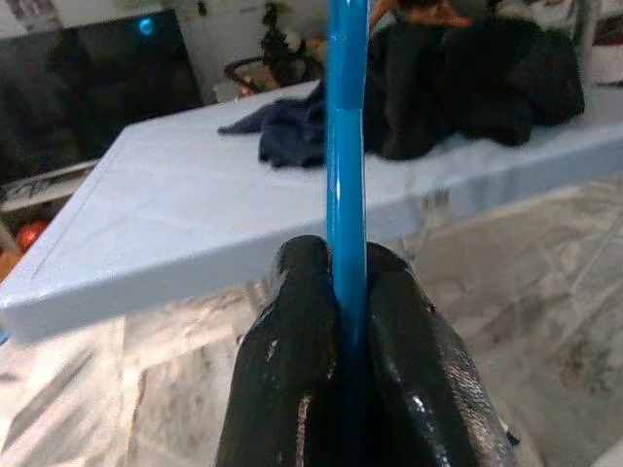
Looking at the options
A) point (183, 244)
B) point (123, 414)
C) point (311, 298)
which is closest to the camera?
point (311, 298)

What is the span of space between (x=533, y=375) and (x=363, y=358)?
1.094m

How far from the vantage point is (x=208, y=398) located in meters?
1.054

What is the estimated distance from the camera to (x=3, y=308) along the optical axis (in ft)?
1.014

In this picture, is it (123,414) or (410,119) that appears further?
(123,414)

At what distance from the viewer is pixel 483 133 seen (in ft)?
1.445

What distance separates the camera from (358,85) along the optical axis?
0.083 metres

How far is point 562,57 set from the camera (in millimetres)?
432

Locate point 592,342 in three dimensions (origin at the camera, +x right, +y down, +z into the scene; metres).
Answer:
(0.720, 0.287, 1.021)

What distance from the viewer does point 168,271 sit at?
1.064ft

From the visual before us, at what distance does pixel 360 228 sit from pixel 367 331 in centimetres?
2.0

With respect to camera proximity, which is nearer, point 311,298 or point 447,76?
point 311,298

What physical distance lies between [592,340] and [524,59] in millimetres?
915

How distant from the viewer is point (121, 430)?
1.015 metres

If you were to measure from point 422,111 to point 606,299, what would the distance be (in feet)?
3.497

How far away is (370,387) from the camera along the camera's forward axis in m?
0.066

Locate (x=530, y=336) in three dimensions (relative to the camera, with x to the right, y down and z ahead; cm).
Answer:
(58.4, 28.1, 106.7)

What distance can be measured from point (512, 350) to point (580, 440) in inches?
9.63

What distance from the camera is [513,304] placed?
46.38 inches

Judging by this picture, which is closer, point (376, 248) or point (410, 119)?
point (376, 248)

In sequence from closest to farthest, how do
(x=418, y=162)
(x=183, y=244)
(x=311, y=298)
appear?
1. (x=311, y=298)
2. (x=183, y=244)
3. (x=418, y=162)

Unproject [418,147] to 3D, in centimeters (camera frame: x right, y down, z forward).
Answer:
(11.1, -9.2, 42.6)

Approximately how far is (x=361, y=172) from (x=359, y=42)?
0.087 ft
